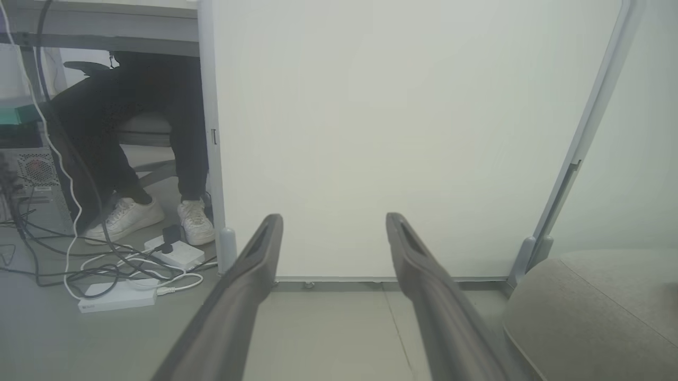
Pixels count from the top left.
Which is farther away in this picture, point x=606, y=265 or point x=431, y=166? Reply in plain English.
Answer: Point x=431, y=166 is more distant.
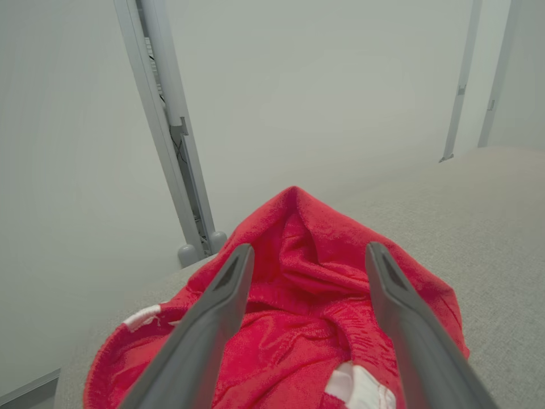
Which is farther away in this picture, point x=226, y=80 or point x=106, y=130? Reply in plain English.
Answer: Point x=226, y=80 is more distant.
